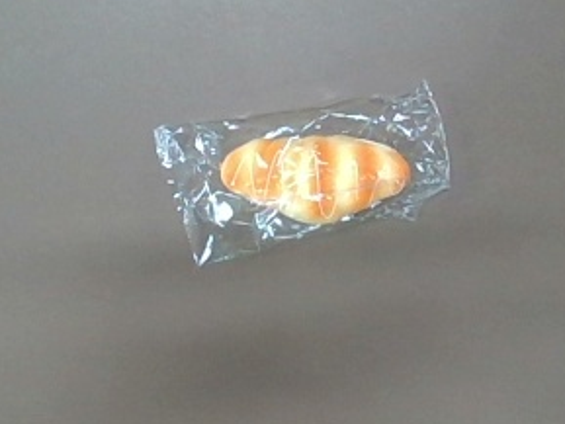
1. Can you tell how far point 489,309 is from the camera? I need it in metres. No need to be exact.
0.56 metres
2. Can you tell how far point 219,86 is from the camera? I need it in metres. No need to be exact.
0.54 metres
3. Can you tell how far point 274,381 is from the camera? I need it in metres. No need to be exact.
0.57 metres
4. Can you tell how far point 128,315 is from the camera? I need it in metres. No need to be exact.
0.56 metres
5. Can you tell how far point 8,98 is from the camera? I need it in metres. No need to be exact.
0.54 metres
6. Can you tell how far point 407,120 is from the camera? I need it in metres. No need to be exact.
0.54 metres
